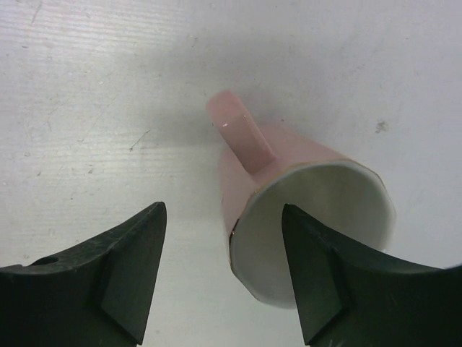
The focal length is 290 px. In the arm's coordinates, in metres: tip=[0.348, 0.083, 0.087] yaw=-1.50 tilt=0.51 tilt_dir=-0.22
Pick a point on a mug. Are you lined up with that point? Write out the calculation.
Mug: at (273, 168)
Where the gripper would land: (223, 208)
Gap right in the image ≈ 0.018 m
Gap up in the image ≈ 0.030 m
Image right, in the arm's axes = (cos(yaw), sin(yaw)) = (cos(-1.50), sin(-1.50)) = (0.071, -0.997)
Image up, in the arm's axes = (-sin(yaw), cos(yaw)) = (0.997, 0.071)
Move = gap right · image right + gap up · image up = 0.018 · (0.071, -0.997) + 0.030 · (0.997, 0.071) = (0.031, -0.016) m
New position = tip + move = (0.348, 0.083) + (0.031, -0.016) = (0.379, 0.067) m
Distance to move = √(0.031² + (-0.016)²) = 0.035 m
Lined up (within 0.02 m)? 0.035 ≥ 0.02, so no
